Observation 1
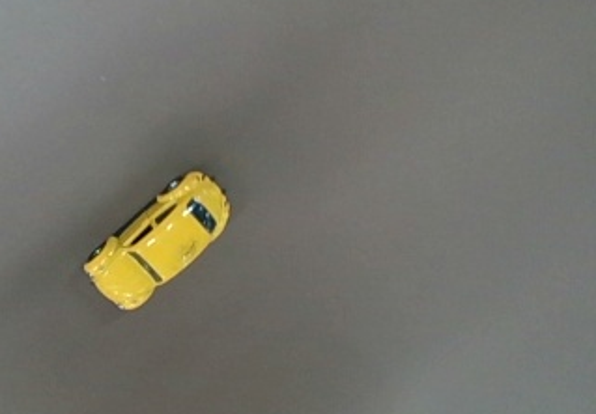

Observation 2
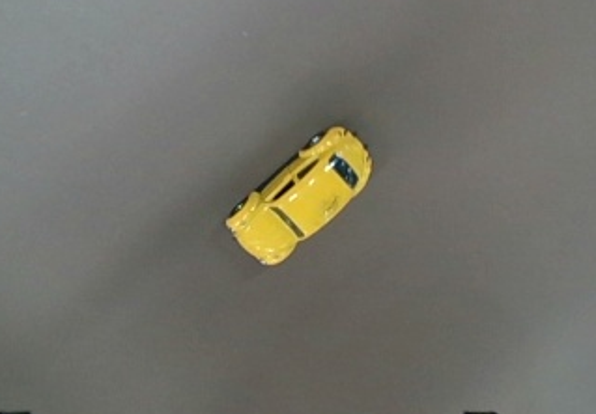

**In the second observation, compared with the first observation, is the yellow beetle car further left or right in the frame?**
right

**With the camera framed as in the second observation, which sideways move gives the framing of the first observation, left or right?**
right

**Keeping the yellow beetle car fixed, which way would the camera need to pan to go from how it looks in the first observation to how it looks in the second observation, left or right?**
left

